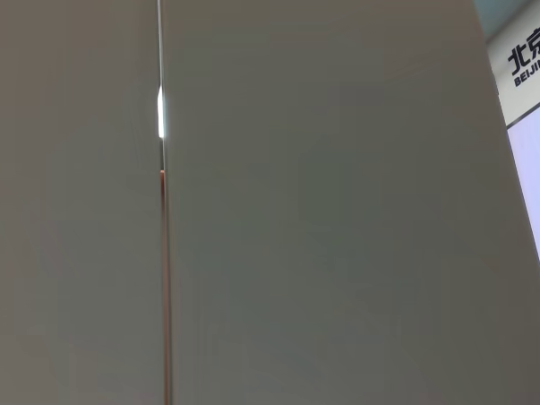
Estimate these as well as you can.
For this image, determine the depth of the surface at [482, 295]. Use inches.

23.0 in.

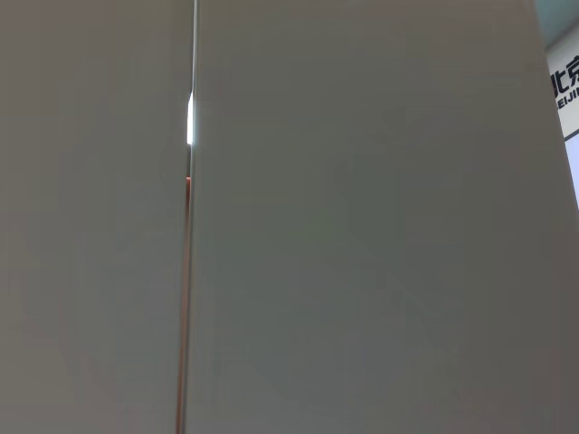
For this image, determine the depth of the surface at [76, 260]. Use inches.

16.9 in.

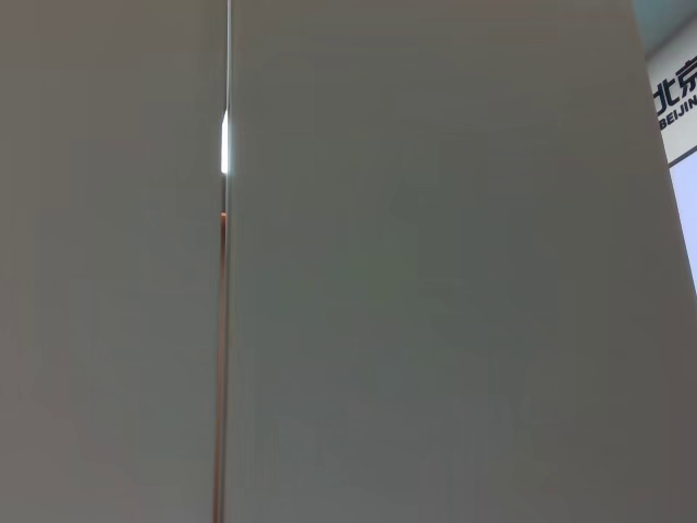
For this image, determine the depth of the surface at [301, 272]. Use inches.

19.2 in.

